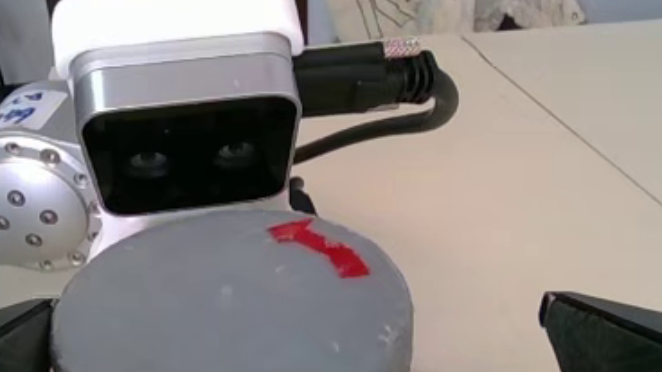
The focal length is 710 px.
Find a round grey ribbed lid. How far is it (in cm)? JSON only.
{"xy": [232, 344], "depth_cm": 8.5}
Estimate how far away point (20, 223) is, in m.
0.240
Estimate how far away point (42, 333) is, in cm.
9.4
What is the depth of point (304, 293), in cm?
9.2
